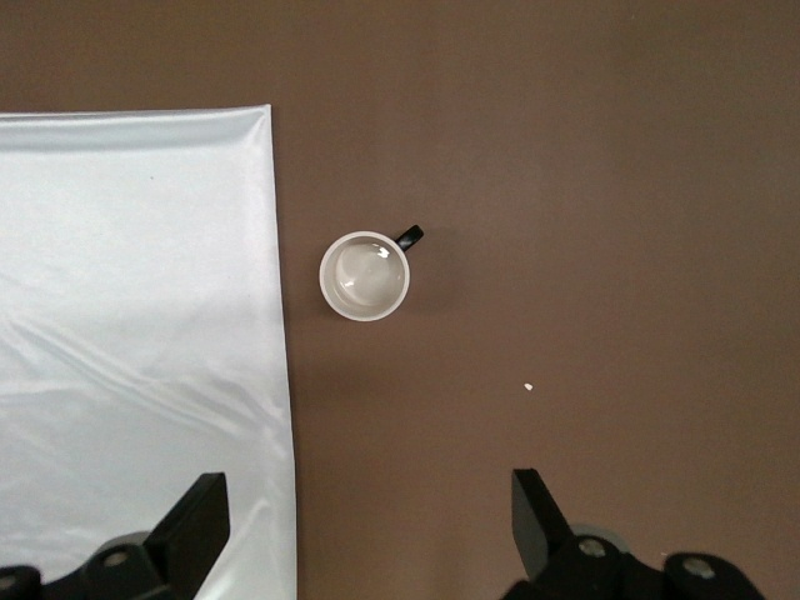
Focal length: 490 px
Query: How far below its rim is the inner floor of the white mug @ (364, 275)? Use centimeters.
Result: 7
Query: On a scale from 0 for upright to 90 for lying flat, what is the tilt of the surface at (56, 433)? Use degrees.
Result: 89
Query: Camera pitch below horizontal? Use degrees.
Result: 85
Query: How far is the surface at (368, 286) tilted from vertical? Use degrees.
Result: 89
